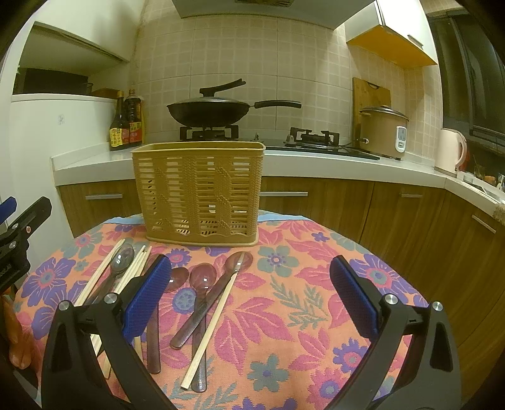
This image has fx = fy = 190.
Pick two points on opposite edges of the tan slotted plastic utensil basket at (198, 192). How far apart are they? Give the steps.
Physical size: about 16.3 cm
Opposite edges: (198, 141), (198, 246)
Size in pixels = 246 - 141 = 105 px
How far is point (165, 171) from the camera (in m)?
0.23
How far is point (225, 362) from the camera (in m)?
0.13
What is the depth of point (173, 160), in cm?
22.7
